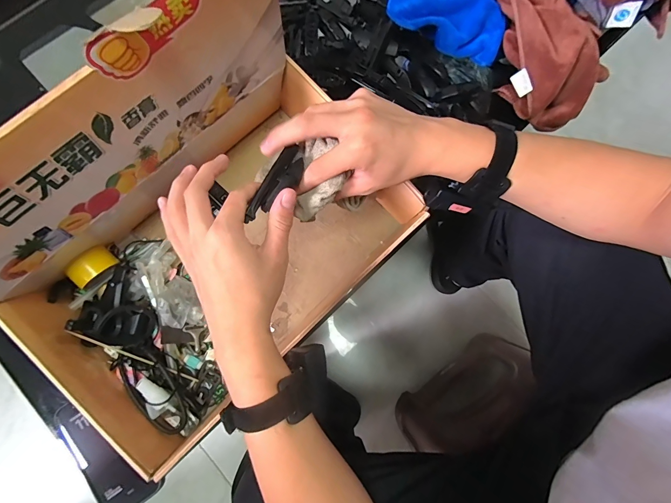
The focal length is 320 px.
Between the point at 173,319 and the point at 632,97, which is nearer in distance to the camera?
the point at 173,319

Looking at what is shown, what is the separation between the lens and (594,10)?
1.465 ft

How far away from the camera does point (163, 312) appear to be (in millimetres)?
385

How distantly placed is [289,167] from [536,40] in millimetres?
399

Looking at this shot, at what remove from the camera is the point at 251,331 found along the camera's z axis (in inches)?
9.89

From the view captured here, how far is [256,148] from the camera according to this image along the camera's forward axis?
507mm

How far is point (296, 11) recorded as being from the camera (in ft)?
1.68

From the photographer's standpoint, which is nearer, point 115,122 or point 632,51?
point 115,122

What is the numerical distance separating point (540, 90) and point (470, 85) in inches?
3.68

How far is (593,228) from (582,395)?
0.20 meters

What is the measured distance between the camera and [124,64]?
0.24 meters

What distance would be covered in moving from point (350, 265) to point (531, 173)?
0.24 meters

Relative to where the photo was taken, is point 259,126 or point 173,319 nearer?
point 173,319

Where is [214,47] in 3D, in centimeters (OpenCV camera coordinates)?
(-11.1, -18.7, 29.2)

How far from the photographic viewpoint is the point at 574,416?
37.5cm

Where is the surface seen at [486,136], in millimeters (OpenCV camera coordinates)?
(137, -104, 291)

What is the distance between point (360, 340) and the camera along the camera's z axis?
0.86 meters

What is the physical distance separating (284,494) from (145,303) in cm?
30.7

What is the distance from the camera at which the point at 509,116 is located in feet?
1.71

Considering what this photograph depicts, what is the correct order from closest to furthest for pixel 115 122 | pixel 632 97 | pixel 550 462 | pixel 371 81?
pixel 115 122
pixel 550 462
pixel 371 81
pixel 632 97

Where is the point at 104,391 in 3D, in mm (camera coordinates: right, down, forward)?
(-267, 162, 368)

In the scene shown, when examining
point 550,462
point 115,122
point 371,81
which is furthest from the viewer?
point 371,81

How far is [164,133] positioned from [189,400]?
0.31 m
